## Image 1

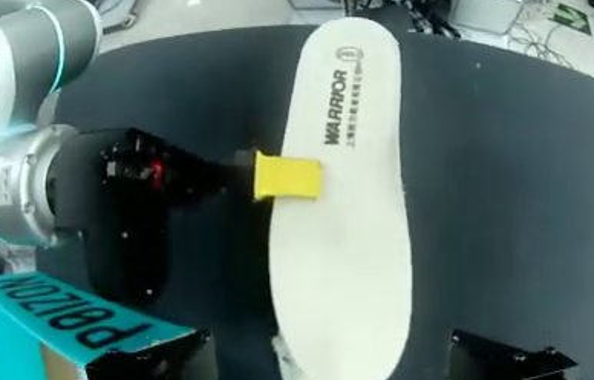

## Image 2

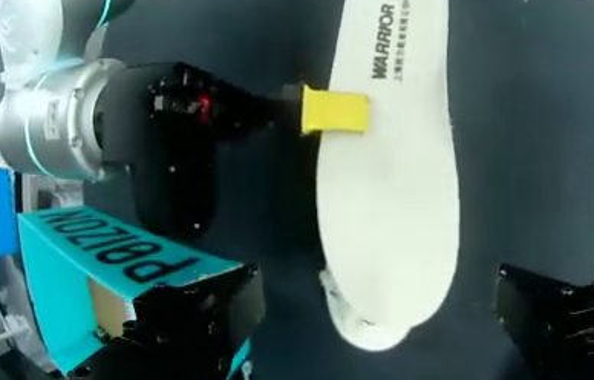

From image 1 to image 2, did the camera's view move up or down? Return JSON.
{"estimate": "down"}

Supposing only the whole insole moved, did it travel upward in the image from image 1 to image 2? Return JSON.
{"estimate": "yes"}

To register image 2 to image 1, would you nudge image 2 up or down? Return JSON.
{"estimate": "down"}

